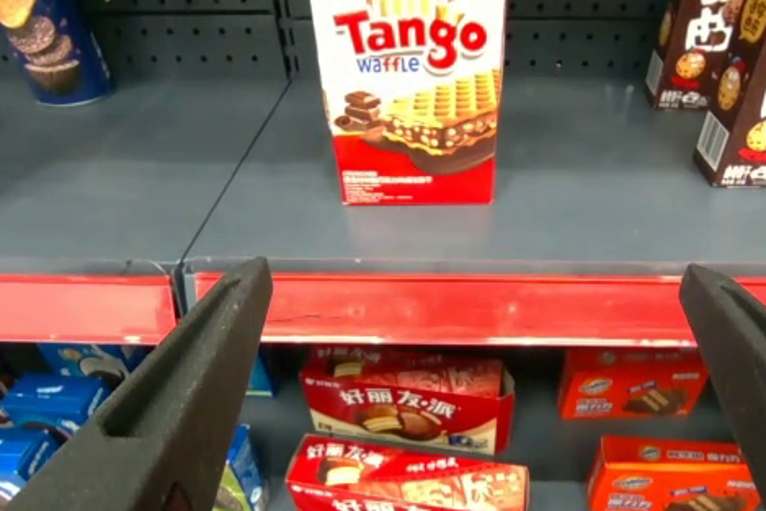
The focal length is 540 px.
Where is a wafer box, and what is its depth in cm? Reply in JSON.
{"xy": [417, 98], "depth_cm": 27.2}
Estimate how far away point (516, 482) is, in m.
0.470
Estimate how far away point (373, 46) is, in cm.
25.5
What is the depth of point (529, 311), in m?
0.272
